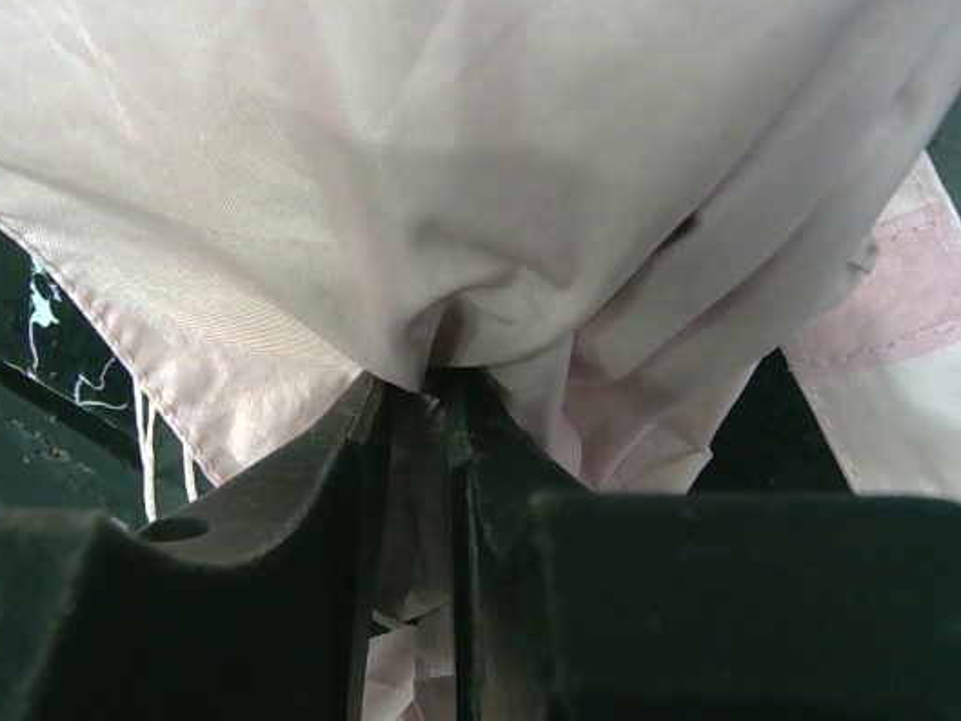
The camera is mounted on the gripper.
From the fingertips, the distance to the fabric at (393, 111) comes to 54 mm.
